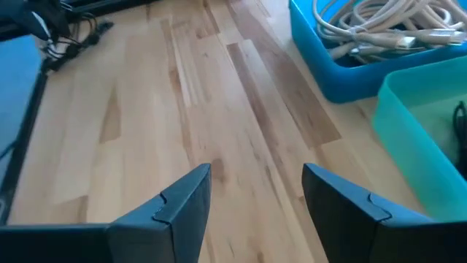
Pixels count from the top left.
Which is nearer the gripper: the teal bin seen at (424,90), or the blue bin seen at (349,82)?
1: the blue bin
2: the teal bin
1
